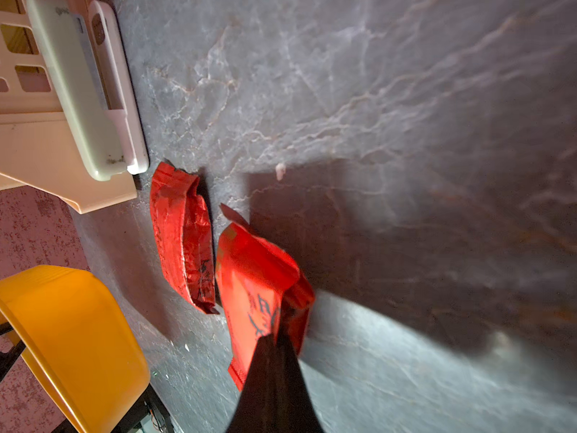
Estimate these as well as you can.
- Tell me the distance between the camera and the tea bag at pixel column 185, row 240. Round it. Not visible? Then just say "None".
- I'd estimate 14 centimeters.
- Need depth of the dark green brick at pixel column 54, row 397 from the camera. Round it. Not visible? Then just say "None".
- None
